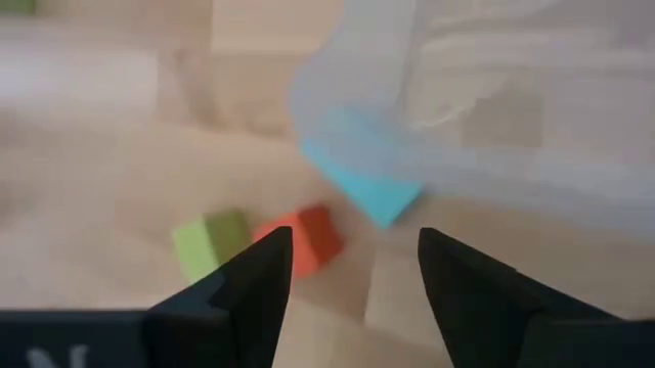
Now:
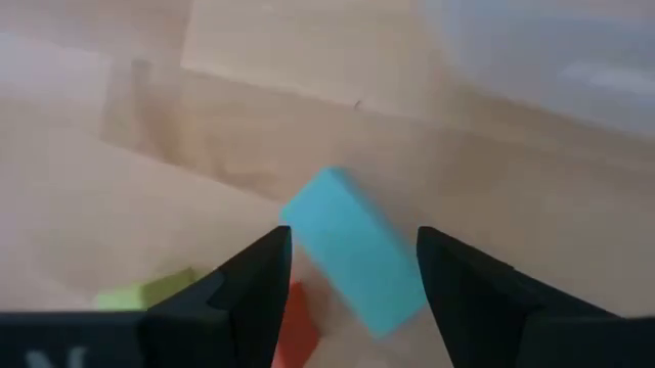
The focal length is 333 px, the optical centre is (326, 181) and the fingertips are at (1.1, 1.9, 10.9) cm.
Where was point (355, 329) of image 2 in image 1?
[368, 229]
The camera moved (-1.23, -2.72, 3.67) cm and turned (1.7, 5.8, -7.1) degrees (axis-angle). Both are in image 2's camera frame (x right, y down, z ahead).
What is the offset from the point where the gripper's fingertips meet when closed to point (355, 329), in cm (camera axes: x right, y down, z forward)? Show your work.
Same point in image 1: (368, 229)
Lens distortion: small
With the camera's turn undone = (368, 229) rotated by (-1.7, -5.8, 7.1) degrees = (327, 242)
Shift in y = 242 - 329 = -87 px
Pixels from centre = 242 - 181 = 61 px
Depth = (focal length * move down - pixels from centre * move ahead) / shift = (333 * (-2.72) - 61 * 3.67) / (-87) = (-905.76 - 223.87) / (-87) = -1129.63 / (-87) = 13.0 cm
Right of the camera = (x - centre x) * depth / focal length = (355 - 326) * 13.0 / 333 = 1.1 cm
Down from the camera = (y - centre y) * depth / focal length = (329 - 181) * 13.0 / 333 = 5.8 cm
Offset = (right, down, depth) - fingertips = (1.1, 5.8, 13.0) - (1.1, 1.9, 10.9) = (0.0, 3.9, 2.1) cm
Would the fingertips close on that exact spot? no
